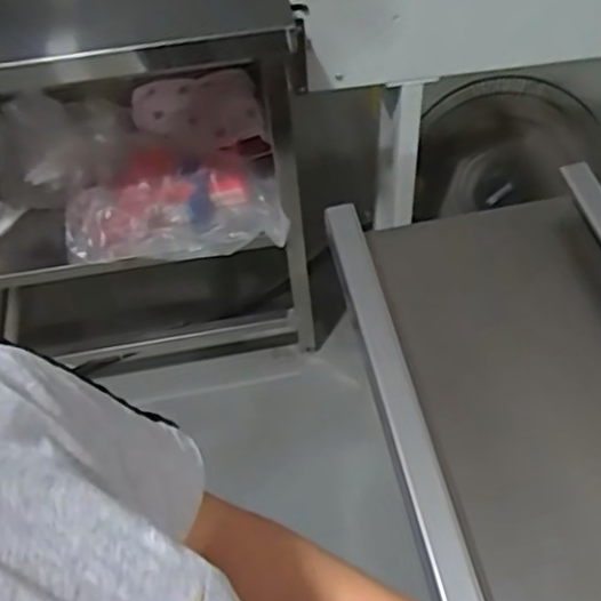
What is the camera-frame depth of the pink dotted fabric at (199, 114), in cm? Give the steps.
Opposite edges: (131, 114), (261, 109)
Actual span across the line of sight ≈ 27.5 cm
Apparent span = √((261 - 131)² + (114 - 109)²) = 130 px
Focal length ≈ 710 px
Distance = focal length × actual span / apparent span = 710 × 27.5 / 130 = 150.2 cm
